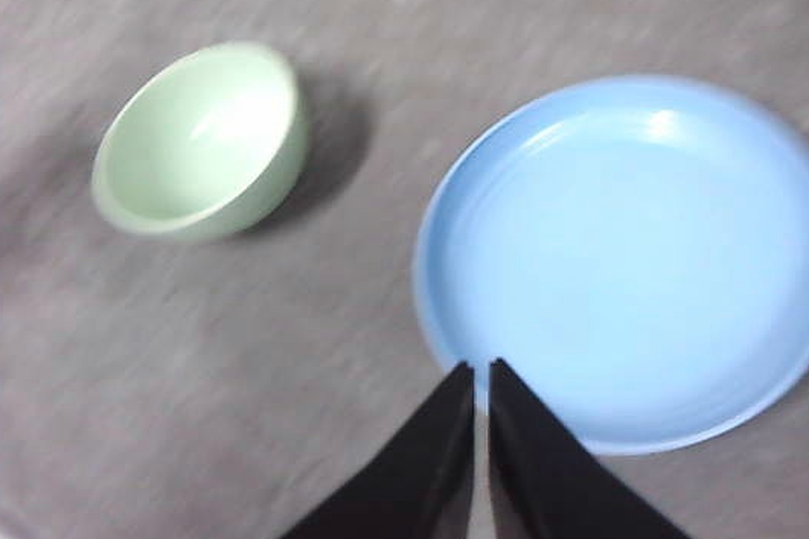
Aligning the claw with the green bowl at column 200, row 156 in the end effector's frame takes 192 mm to the left and 59 mm down.
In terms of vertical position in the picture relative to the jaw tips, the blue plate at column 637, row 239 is further up.
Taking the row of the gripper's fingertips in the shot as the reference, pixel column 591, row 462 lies below it.
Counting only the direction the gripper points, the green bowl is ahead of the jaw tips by 355 mm.
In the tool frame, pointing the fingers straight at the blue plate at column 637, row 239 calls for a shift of 82 mm to the right and 67 mm down.
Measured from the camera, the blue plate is 356 mm away.
